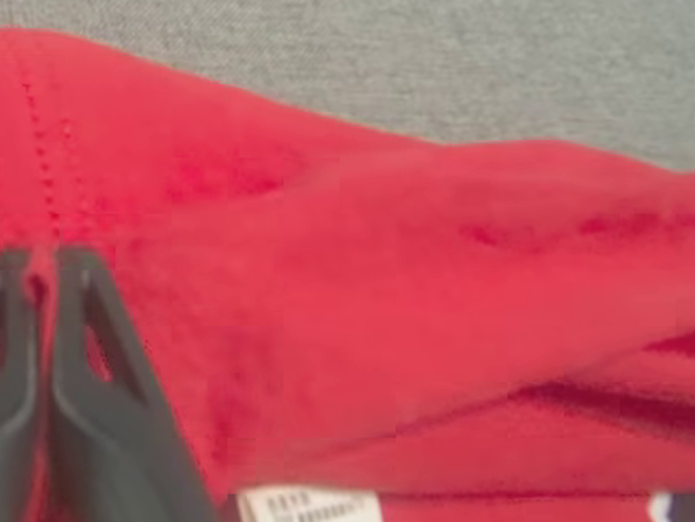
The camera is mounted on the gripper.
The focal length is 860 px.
Give me the difference in range between point (424, 0) and point (674, 514), the first being farther. [millimeters]
33 mm.
How far is point (391, 232) from where the picture was taken? [millimeters]
148 mm.
How far off is point (611, 277) from whoever took this picture? [millimeters]
173 mm.
Can you see whether point (249, 153) or point (431, 121) is farther from the camera?
Point (431, 121).
how far away is point (424, 0) from point (249, 153)
[millimeters]
74 mm.
If you stretched a string from point (611, 277) straight to point (431, 121), how long would it be? [millimeters]
42 mm.
